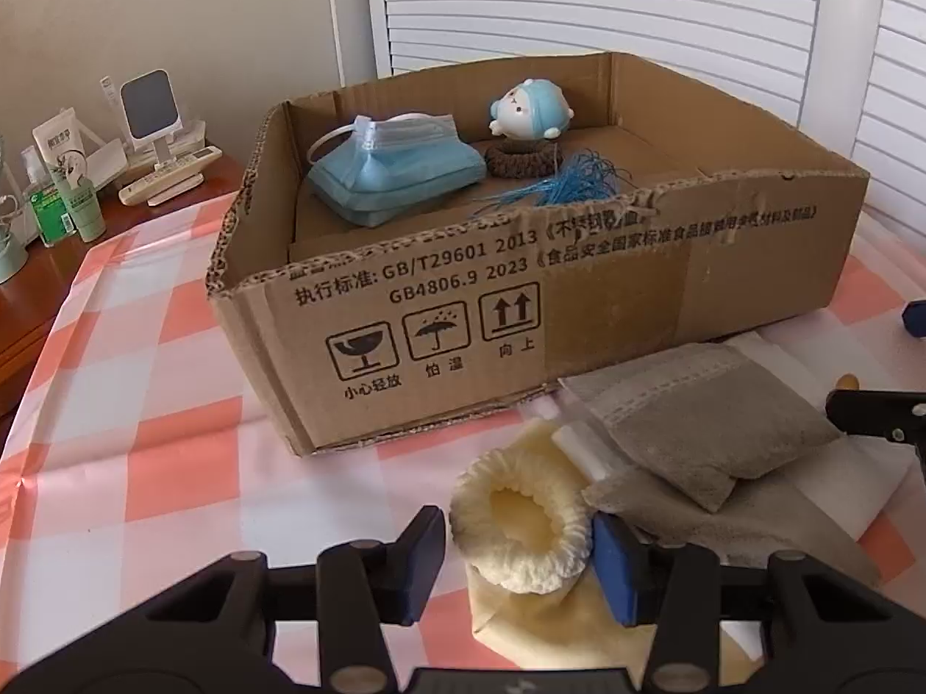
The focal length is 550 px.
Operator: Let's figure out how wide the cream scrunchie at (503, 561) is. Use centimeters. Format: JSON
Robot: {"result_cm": 4.3}
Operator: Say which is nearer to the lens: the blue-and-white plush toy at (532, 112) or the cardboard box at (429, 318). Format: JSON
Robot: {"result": "cardboard box"}
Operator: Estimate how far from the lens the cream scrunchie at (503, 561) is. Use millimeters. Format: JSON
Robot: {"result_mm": 142}
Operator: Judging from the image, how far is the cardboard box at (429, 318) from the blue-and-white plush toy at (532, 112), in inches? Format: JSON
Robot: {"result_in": 9.0}
